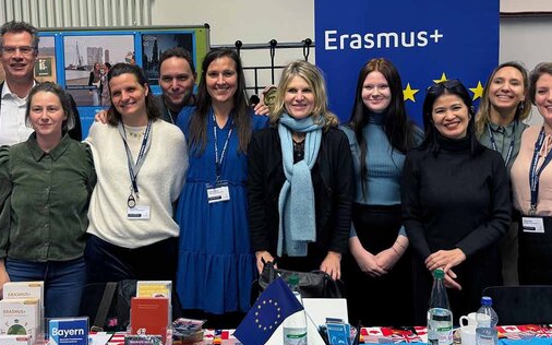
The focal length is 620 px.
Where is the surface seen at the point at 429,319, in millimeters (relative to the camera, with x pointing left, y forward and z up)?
(-452, 1860, -434)

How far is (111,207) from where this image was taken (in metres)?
2.66

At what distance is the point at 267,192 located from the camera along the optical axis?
279 cm

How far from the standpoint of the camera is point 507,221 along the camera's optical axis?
2.65 meters

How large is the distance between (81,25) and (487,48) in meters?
2.61

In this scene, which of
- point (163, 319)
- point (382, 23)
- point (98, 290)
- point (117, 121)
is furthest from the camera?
point (382, 23)

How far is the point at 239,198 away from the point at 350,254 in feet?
1.97

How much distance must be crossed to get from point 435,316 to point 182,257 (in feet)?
4.25

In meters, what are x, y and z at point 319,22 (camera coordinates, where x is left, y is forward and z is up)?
(-0.24, 3.56, 0.85)

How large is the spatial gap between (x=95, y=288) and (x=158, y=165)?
618 millimetres

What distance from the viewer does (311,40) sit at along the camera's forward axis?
4189 millimetres

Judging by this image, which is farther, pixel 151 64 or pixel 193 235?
pixel 151 64

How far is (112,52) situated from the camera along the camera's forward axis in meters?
4.03

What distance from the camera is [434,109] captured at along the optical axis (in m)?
2.68

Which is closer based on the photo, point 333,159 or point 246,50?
point 333,159

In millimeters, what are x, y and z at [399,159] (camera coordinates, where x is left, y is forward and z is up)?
(-563, 2883, 56)

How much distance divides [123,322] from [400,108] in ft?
5.10

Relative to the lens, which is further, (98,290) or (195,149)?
(195,149)

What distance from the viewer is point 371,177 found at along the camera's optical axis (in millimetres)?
2876

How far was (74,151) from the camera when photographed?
8.73 feet

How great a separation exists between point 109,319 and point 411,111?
2.14 meters

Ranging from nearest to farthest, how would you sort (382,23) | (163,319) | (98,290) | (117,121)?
(163,319) → (98,290) → (117,121) → (382,23)

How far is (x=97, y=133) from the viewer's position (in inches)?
110
